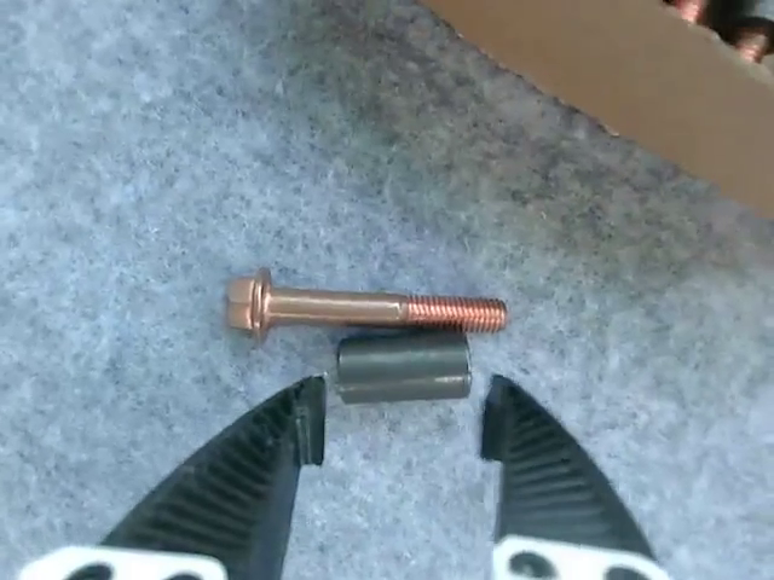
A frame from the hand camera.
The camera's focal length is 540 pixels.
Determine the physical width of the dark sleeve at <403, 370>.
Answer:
About 1.8 cm.
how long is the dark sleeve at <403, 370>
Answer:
About 3.6 cm.
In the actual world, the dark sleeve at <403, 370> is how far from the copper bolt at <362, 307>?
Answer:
About 2.1 cm.
